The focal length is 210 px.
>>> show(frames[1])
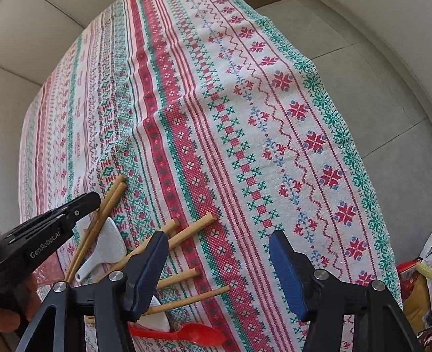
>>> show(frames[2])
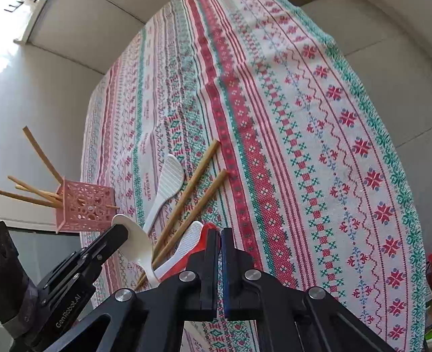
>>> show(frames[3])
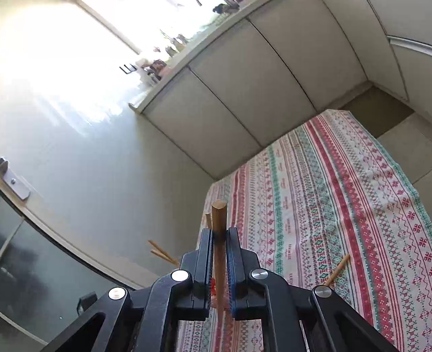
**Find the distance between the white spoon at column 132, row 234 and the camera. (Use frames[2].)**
0.18 metres

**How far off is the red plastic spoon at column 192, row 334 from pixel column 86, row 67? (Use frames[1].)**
0.43 metres

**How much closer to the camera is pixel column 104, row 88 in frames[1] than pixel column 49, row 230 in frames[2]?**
0.18 metres

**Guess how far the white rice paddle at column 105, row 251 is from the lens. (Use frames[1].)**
0.19 metres

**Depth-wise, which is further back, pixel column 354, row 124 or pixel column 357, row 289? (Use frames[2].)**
pixel column 354, row 124

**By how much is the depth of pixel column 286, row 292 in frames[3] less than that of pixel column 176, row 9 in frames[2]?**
0.30 metres

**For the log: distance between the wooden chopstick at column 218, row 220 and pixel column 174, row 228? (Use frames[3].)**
0.87 metres

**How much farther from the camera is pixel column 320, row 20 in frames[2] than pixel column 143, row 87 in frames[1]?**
0.27 metres

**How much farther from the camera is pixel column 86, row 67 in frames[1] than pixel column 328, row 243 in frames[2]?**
0.14 metres

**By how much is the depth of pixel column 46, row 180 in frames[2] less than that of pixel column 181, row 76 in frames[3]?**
0.44 metres

